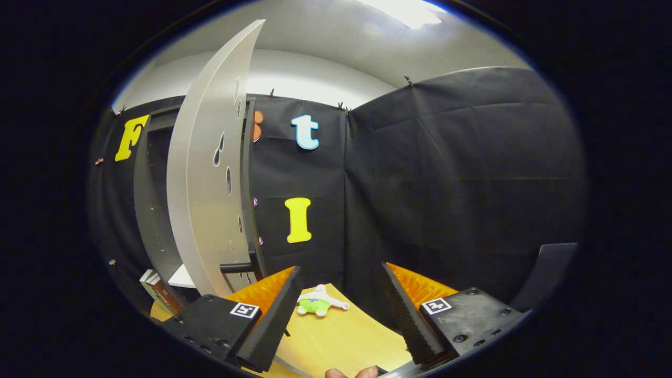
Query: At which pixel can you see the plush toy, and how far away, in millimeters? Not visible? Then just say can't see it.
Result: (318, 303), 608 mm
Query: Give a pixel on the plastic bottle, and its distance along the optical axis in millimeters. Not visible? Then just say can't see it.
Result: can't see it
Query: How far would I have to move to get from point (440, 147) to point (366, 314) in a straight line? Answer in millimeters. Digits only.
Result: 906
